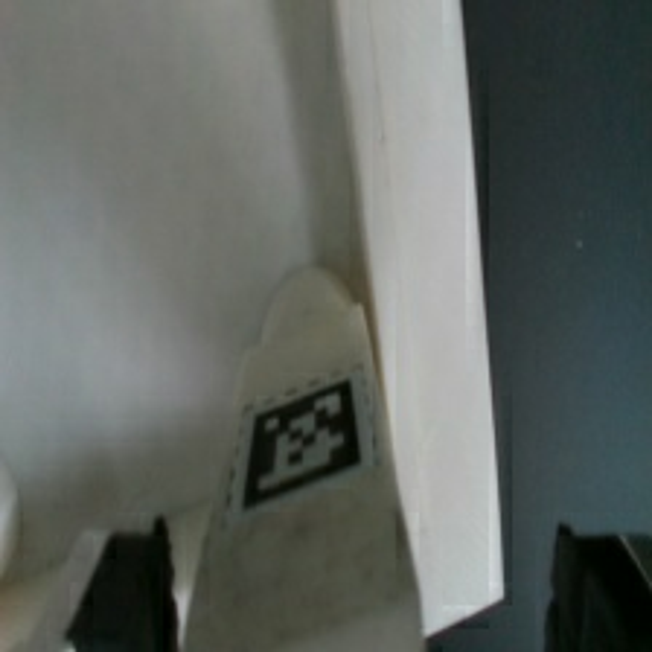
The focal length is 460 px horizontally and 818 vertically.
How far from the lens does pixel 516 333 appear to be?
0.154 m

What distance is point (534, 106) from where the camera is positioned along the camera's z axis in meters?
0.141

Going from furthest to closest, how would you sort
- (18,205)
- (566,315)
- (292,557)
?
(566,315) → (18,205) → (292,557)

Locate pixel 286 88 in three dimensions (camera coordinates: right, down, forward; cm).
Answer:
(-1.3, -3.7, 13.2)

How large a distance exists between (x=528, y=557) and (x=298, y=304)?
103mm

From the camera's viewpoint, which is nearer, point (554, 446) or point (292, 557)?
point (292, 557)

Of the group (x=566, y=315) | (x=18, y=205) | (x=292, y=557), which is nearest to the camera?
(x=292, y=557)

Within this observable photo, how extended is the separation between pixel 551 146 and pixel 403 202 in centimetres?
6.0

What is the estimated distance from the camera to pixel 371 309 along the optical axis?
12.2 centimetres

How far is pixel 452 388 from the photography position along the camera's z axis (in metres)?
0.124

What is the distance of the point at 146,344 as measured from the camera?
0.143 metres

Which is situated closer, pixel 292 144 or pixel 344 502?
pixel 344 502

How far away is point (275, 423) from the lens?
0.091 metres

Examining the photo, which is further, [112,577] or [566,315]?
[566,315]

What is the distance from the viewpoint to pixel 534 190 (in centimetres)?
14.5

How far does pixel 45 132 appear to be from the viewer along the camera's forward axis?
0.428ft

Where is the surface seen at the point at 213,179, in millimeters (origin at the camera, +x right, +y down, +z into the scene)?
(-34, -23, 135)

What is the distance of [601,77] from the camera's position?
0.141 meters

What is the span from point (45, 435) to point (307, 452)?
0.108 metres

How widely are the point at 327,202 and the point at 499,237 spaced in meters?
0.056

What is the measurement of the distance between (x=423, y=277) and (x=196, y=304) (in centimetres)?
6.9

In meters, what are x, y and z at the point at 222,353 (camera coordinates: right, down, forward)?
(-0.034, 0.006, 0.145)

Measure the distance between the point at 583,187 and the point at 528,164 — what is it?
19 mm
